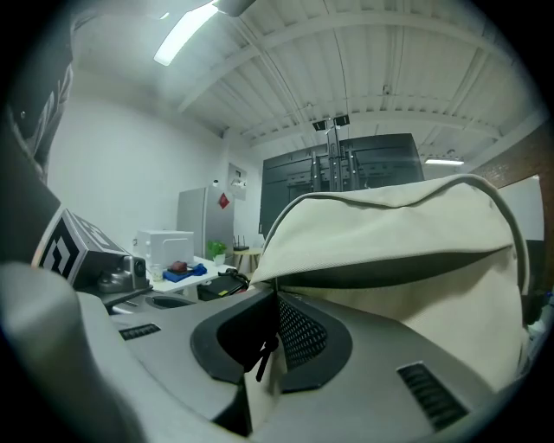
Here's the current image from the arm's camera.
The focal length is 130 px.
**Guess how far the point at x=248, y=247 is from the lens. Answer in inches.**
83.4

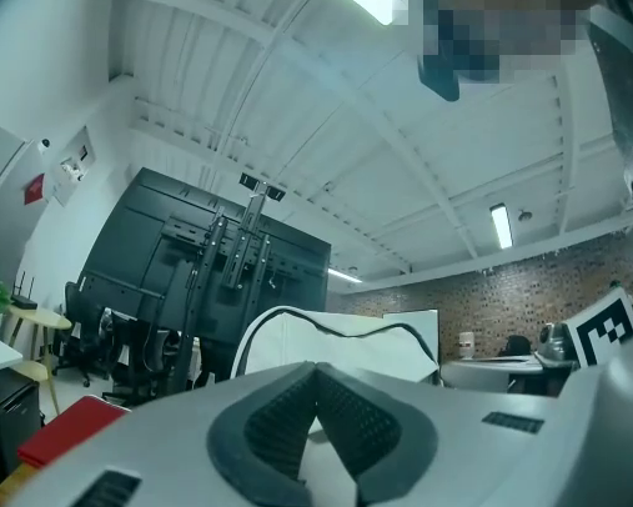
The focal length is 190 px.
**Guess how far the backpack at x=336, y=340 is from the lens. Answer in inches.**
9.9

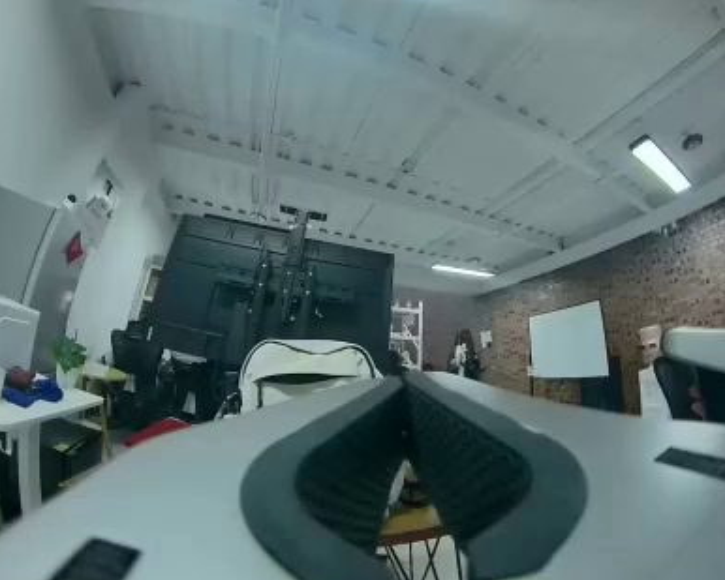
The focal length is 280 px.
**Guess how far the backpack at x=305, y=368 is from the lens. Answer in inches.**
27.1

